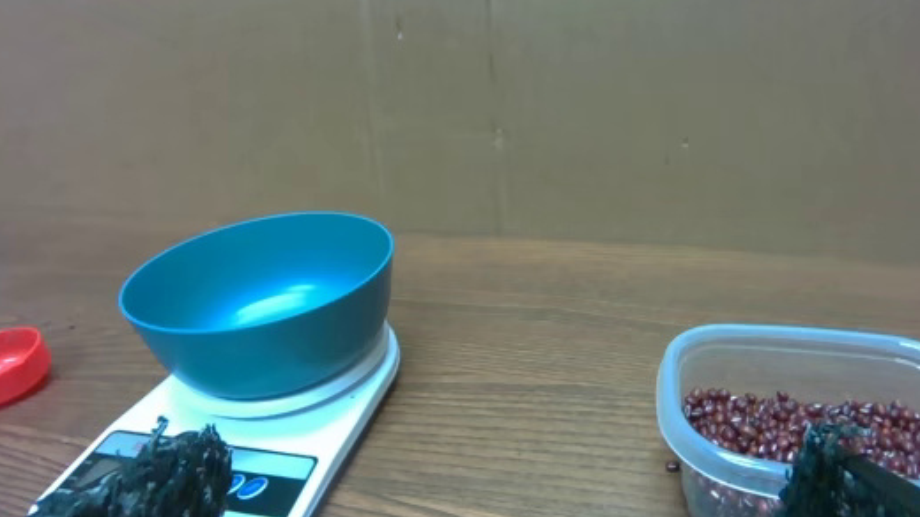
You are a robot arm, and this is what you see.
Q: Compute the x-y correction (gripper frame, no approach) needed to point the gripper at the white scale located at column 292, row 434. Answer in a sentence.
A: The in-plane displacement from the gripper axis to the white scale located at column 292, row 434 amounts to 13.3cm left and 16.8cm down.
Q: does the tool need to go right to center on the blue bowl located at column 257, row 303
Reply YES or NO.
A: NO
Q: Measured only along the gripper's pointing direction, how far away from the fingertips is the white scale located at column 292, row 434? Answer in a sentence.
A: The forward offset of the white scale located at column 292, row 434 from the gripper's fingertips along the gripper's axis is 19.2cm.
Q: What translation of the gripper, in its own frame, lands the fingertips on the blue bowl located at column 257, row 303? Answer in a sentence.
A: The hand-frame displacement from the fingertips to the blue bowl located at column 257, row 303 is 19.8cm left, 14.6cm down and 31.0cm forward.
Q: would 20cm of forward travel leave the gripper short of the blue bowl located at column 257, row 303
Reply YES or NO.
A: YES
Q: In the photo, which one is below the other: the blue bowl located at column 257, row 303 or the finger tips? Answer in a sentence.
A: In the photo, the finger tips are below the blue bowl located at column 257, row 303.
